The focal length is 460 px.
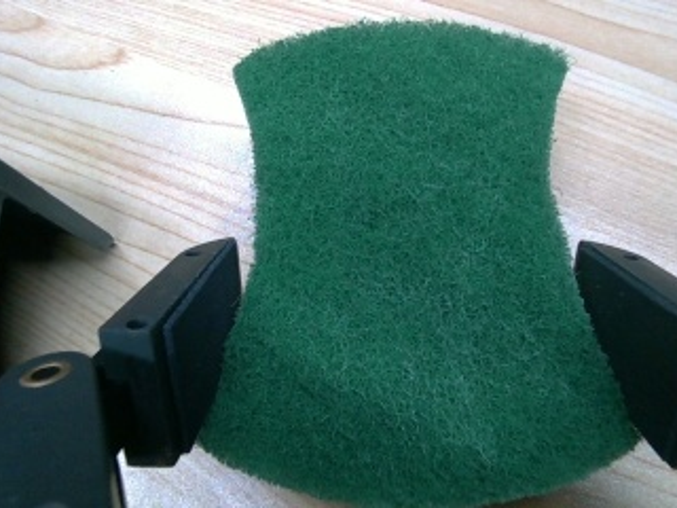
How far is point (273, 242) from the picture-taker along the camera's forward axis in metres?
0.082

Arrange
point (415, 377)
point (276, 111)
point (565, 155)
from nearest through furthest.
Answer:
1. point (415, 377)
2. point (276, 111)
3. point (565, 155)

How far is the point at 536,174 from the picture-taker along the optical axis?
8.2cm

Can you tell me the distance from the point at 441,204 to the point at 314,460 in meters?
0.047

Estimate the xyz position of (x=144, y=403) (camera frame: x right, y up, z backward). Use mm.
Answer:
(-26, -21, -65)

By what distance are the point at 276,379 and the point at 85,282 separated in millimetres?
75

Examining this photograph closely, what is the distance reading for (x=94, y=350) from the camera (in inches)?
4.59

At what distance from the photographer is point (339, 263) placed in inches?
3.09

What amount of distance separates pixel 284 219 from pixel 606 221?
8.4cm

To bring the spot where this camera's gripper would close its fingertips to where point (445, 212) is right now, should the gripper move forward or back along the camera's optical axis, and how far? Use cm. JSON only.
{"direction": "back", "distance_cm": 3.2}

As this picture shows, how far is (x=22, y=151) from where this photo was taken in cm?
13.9

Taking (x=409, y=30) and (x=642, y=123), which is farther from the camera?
(x=642, y=123)

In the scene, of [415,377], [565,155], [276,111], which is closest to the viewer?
[415,377]

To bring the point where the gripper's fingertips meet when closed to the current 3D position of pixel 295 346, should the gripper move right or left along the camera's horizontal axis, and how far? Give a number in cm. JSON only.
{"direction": "left", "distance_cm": 2.3}

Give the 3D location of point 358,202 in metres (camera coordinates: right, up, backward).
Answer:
(0.004, 0.009, -0.081)

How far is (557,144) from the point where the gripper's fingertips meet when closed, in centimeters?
5.8

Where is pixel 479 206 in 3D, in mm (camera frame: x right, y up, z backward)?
(25, 8, -79)

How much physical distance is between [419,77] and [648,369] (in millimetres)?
65

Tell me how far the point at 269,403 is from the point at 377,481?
2.0cm

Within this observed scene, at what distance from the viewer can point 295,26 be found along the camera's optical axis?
0.476 feet

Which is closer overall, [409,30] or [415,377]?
[415,377]

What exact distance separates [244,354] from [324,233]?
0.024 metres

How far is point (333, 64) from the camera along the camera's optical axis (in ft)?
0.305

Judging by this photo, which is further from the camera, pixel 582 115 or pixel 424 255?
pixel 582 115

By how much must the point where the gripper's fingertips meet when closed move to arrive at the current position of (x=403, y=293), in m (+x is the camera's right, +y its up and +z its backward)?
(-0.005, 0.000, 0.036)

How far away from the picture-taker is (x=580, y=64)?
130 mm

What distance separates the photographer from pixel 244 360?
77mm
